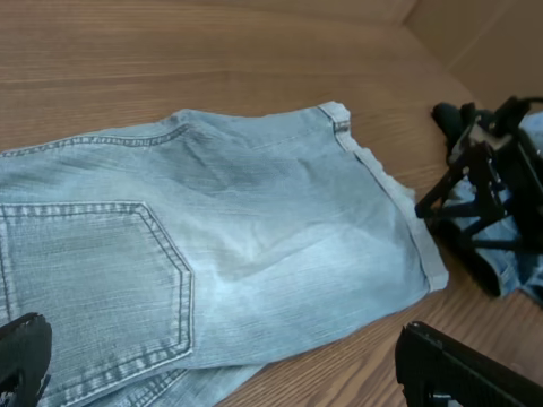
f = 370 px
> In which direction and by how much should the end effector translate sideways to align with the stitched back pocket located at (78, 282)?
92 mm to the left.
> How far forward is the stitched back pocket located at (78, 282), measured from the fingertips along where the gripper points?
115 mm.
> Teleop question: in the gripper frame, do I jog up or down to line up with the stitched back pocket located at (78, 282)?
Down.
